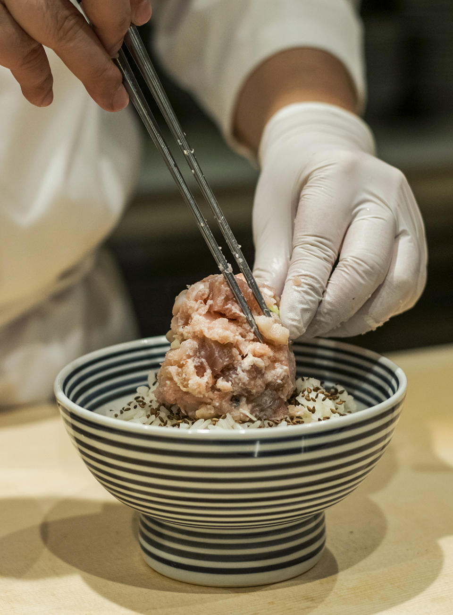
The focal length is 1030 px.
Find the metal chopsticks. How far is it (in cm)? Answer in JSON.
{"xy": [193, 165], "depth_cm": 45.8}
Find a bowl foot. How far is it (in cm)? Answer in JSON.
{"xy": [232, 551], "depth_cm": 44.3}
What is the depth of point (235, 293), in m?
0.472
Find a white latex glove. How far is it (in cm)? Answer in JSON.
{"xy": [334, 224], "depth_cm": 51.7}
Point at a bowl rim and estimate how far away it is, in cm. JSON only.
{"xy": [232, 433], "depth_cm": 40.3}
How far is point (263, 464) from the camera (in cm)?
40.7
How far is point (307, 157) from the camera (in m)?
0.552
